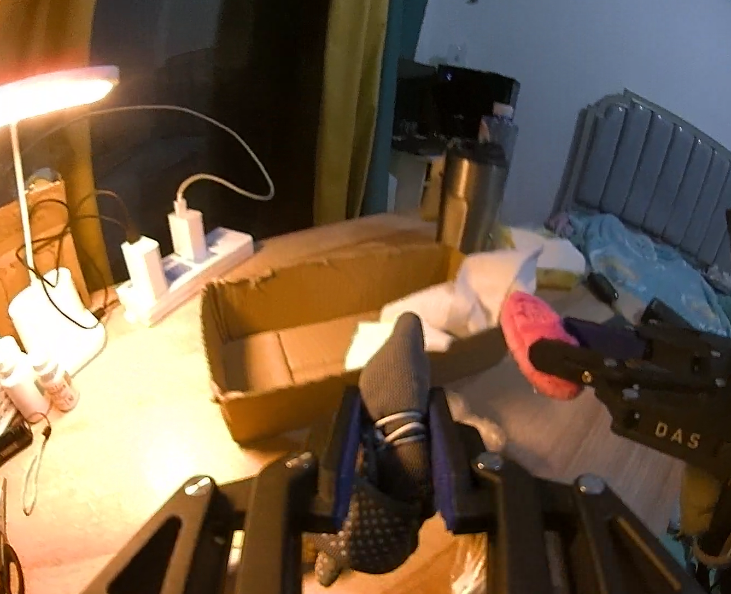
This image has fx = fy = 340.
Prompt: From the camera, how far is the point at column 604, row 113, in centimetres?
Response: Close to 137.1 centimetres.

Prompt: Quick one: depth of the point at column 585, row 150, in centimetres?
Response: Roughly 154.7 centimetres.

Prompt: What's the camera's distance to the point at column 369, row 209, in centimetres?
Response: 112.9 centimetres, roughly.

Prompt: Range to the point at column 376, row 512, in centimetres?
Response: The camera is 8.4 centimetres from the point at column 376, row 512.

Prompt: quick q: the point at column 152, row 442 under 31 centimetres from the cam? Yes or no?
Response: Yes

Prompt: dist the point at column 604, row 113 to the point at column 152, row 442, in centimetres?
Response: I get 228.3 centimetres.

